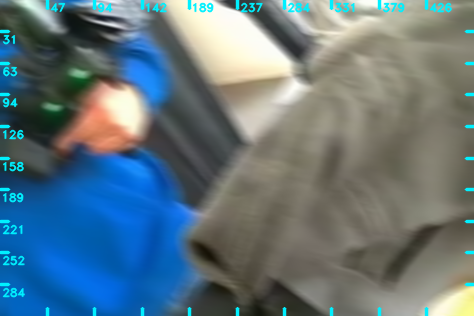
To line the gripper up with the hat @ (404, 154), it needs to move 45 mm right.
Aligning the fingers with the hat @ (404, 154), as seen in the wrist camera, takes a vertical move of 27 mm up.
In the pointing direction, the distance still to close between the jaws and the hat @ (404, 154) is 24 mm.
